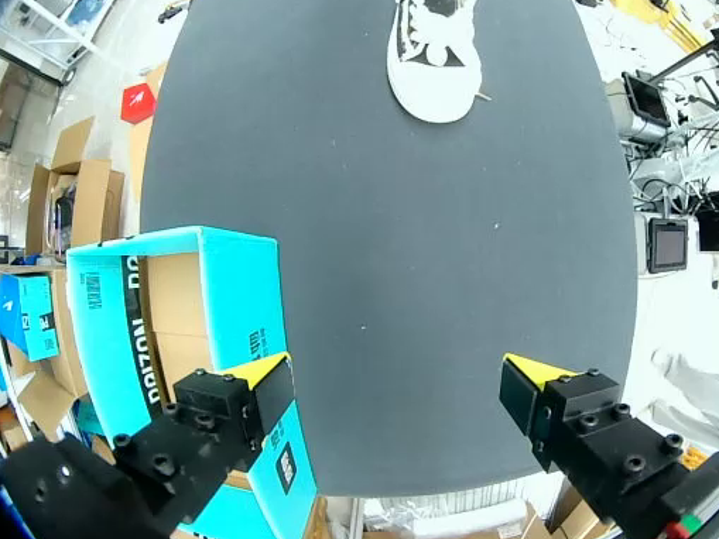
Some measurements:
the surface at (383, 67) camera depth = 11.8 in
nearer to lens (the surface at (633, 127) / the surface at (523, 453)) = the surface at (523, 453)
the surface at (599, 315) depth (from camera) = 11.4 in
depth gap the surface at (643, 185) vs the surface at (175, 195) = 16.5 in
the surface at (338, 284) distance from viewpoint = 12.6 in
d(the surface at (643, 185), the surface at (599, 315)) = 40.5 in
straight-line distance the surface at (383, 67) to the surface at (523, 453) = 21.3 in
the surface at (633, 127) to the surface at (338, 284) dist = 47.1 in
